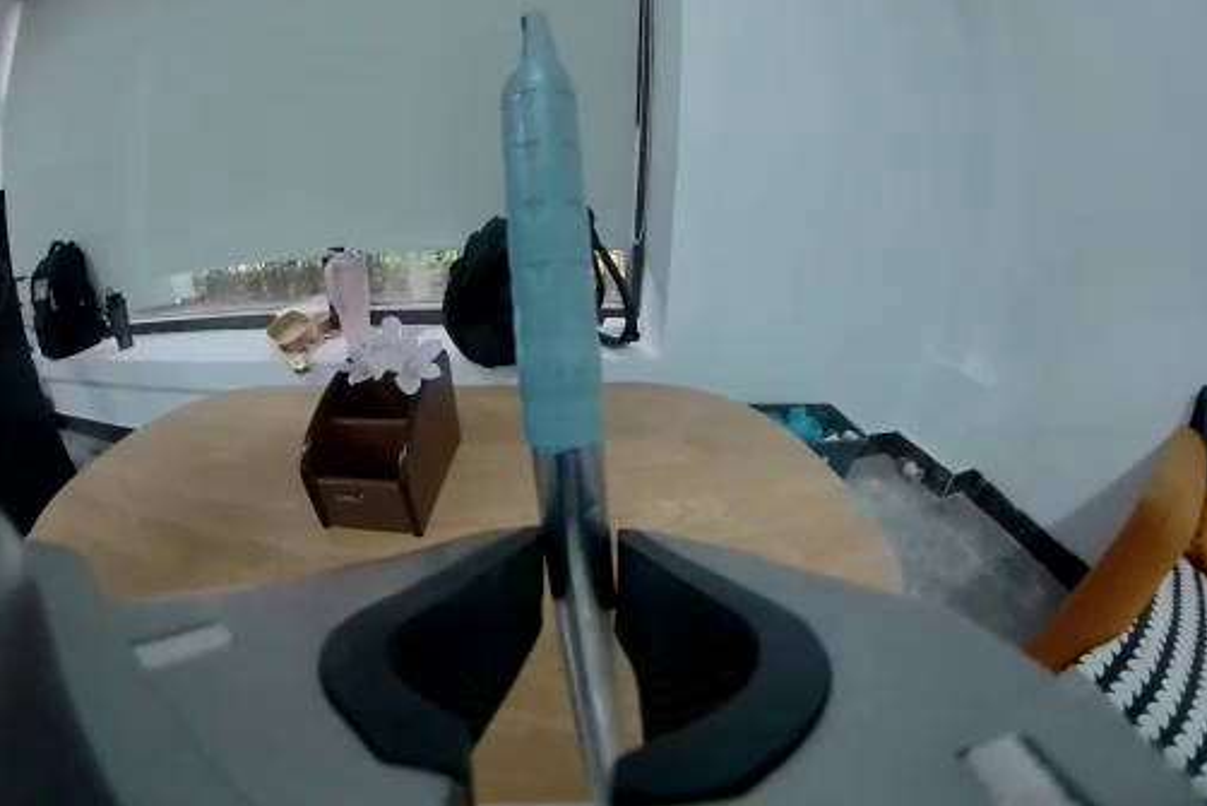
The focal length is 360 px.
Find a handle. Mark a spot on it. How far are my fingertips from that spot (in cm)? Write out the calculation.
Where the fingertips would meet: at (559, 527), depth: about 10.7 cm
Handle: at (544, 181), depth: about 8.5 cm
Ahead = object depth - fingertip depth = 8.5 - 10.7 = -2.2 cm
Right of the fingertips: about -0.2 cm
Down from the fingertips: about -9.7 cm
Total distance = sqrt(ahead^2 + right^2 + down^2) = sqrt((-2.2)^2 + (-0.2)^2 + (-9.7)^2) = 9.9 cm
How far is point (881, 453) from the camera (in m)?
1.055
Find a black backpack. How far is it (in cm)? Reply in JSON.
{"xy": [474, 309], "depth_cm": 74.5}
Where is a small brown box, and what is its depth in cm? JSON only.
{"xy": [378, 446], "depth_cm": 29.0}
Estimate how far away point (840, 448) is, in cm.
70.2
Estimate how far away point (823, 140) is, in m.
0.677
